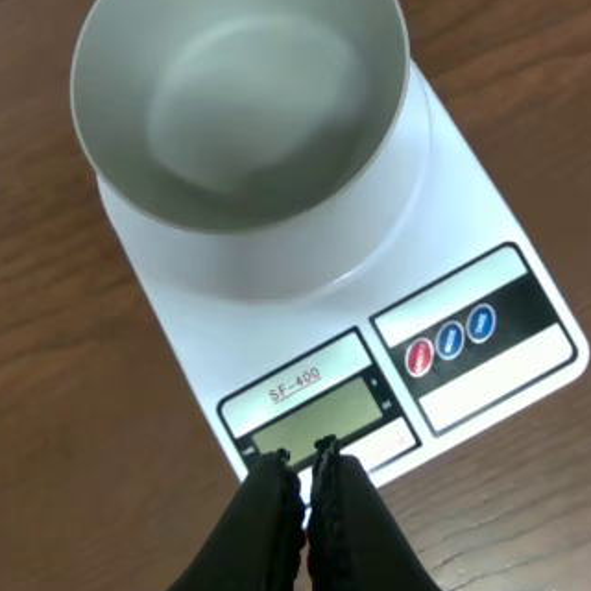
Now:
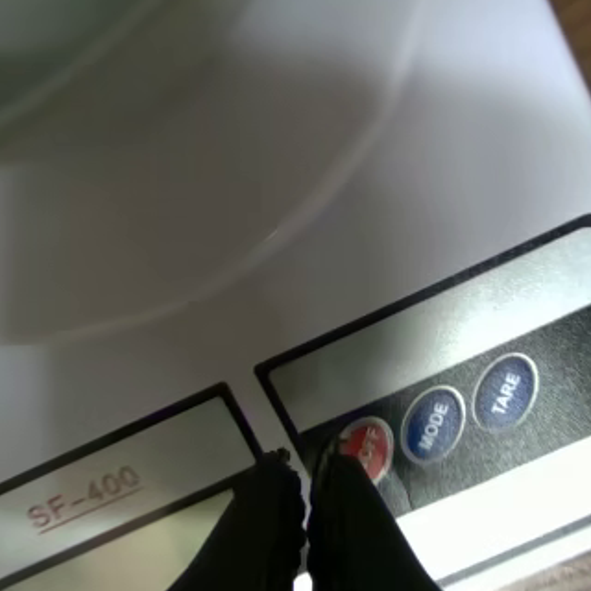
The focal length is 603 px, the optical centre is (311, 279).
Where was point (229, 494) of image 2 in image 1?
[360, 380]
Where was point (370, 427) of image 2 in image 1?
[421, 343]
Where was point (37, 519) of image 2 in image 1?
[273, 396]
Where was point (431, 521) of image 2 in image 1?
[452, 389]
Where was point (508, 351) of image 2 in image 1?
[480, 303]
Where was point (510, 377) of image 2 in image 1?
[482, 315]
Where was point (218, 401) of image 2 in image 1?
[353, 334]
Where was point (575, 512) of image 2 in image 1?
[522, 380]
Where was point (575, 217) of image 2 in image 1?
[500, 243]
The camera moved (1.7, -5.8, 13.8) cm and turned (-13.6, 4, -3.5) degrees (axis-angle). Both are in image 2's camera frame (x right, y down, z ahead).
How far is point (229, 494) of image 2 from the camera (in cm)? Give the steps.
In image 1: (360, 380)
Lens distortion: small
Without the rotation = (360, 380) rotated by (13.6, -4, 3.5) degrees = (315, 237)
Parallax in y = 237 - 494 = -257 px
Pixels from centre = 237 - 279 = -42 px
Depth = (focal length * move down - pixels from centre * move ahead) / parallax = (603 * (-5.8) - (-42) * 13.8) / (-257) = (-3497.4 - (-579.6)) / (-257) = -2917.8 / (-257) = 11.4 cm
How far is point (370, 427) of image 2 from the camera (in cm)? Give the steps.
In image 1: (421, 343)
Lens distortion: small
Without the rotation = (421, 343) rotated by (13.6, -4, 3.5) degrees = (378, 205)
Parallax in y = 205 - 427 = -222 px
Pixels from centre = 205 - 279 = -74 px
Depth = (focal length * move down - pixels from centre * move ahead) / parallax = (603 * (-5.8) - (-74) * 13.8) / (-222) = (-3497.4 - (-1021.2)) / (-222) = -2476.2 / (-222) = 11.2 cm
